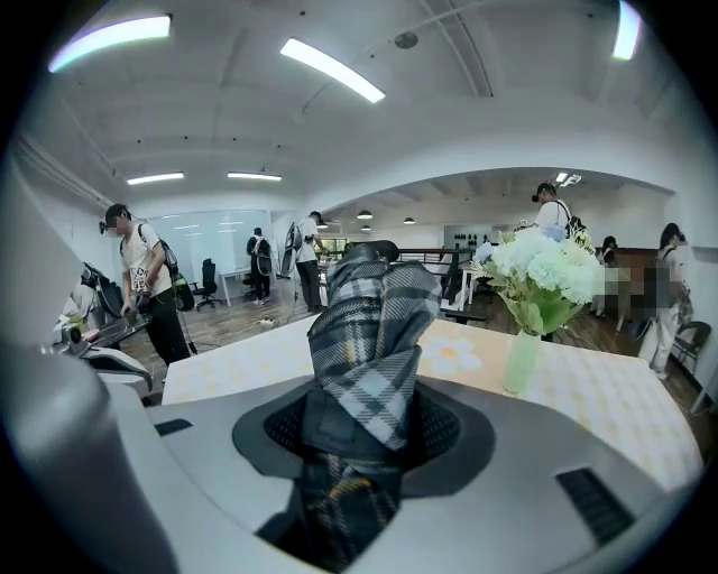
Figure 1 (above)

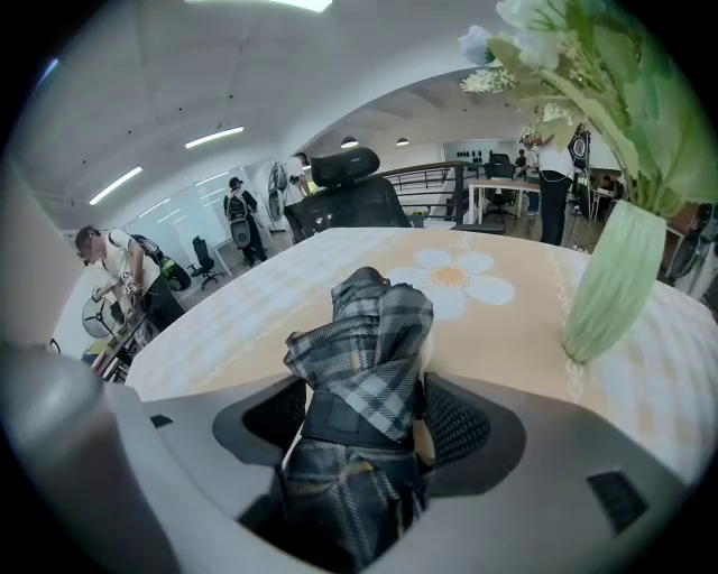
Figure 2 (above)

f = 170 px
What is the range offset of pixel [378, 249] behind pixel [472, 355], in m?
0.25m
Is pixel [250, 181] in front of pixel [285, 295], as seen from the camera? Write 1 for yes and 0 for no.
0
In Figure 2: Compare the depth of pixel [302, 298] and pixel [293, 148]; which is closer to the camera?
pixel [302, 298]
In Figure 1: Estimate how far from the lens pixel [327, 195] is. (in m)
4.29m
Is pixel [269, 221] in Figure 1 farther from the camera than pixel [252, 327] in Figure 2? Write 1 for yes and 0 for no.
1
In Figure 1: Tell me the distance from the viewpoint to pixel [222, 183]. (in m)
3.34m
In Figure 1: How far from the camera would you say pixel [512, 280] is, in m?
0.22m
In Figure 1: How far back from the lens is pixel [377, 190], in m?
3.19m
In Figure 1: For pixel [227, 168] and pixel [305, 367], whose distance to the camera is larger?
pixel [227, 168]
